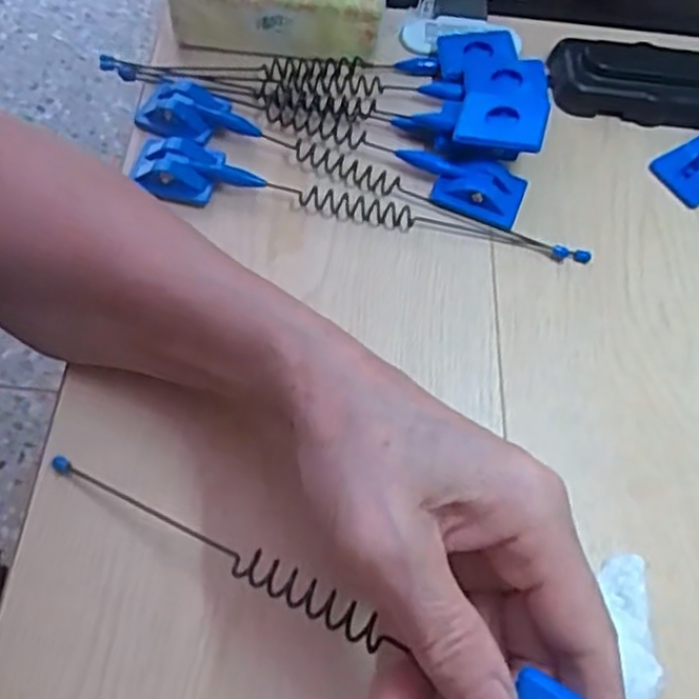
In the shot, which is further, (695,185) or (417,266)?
(695,185)

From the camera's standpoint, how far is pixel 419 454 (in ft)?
0.836

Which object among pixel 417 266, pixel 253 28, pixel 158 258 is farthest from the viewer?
pixel 253 28

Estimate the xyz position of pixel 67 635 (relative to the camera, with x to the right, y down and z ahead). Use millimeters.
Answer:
(-105, 103, 309)

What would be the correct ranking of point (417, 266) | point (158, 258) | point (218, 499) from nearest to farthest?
point (158, 258), point (218, 499), point (417, 266)

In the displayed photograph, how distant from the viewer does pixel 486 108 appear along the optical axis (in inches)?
15.62

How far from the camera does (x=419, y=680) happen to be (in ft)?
0.883

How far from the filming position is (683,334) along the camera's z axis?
387mm

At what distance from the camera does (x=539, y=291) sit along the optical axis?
0.386m

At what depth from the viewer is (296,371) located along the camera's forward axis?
0.274m

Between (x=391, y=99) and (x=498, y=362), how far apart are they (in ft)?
0.542

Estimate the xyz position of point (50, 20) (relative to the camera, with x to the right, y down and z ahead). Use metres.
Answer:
(-0.565, -0.623, 1.391)

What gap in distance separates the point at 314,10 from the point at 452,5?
0.105 m

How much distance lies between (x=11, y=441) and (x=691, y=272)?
91.9 cm

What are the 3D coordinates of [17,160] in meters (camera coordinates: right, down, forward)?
(-0.143, -0.082, 0.325)

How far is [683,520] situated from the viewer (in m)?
0.343

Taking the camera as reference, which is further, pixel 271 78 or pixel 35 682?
pixel 271 78

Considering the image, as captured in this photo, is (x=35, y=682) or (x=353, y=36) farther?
(x=353, y=36)

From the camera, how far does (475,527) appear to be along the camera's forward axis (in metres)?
0.256

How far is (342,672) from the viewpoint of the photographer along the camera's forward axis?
0.306 metres

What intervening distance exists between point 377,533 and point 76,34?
55.78 inches

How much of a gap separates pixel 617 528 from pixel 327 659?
5.07 inches

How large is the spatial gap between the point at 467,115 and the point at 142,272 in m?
0.195
